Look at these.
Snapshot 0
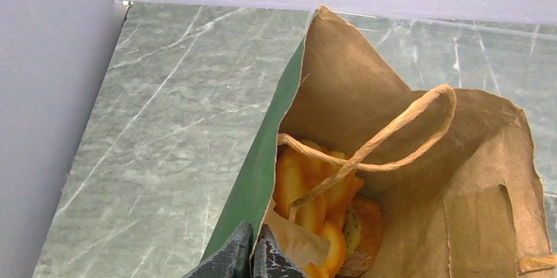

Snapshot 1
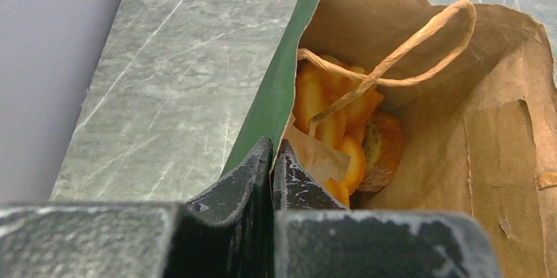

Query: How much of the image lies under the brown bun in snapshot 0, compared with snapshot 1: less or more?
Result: less
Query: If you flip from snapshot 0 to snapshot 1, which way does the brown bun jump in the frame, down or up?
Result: up
